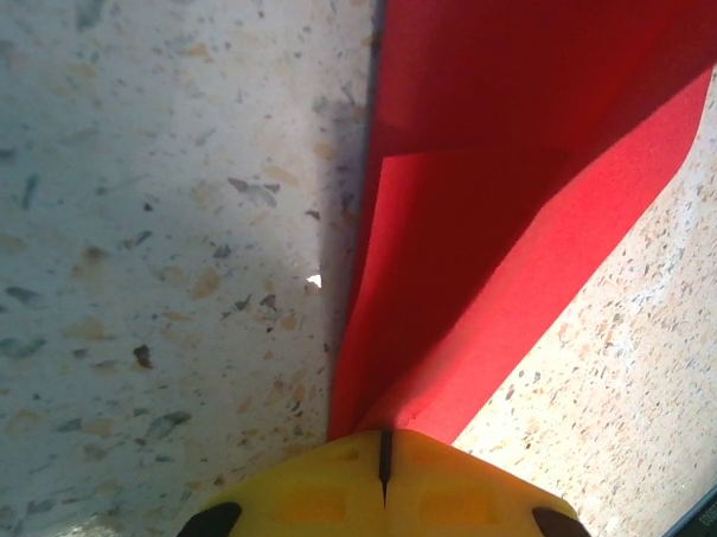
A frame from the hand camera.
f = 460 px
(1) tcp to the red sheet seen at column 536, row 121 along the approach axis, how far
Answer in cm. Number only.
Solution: 1.6
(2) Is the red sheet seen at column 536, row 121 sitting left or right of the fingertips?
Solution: right
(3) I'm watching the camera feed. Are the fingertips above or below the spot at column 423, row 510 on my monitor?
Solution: above
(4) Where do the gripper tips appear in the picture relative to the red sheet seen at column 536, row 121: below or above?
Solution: below
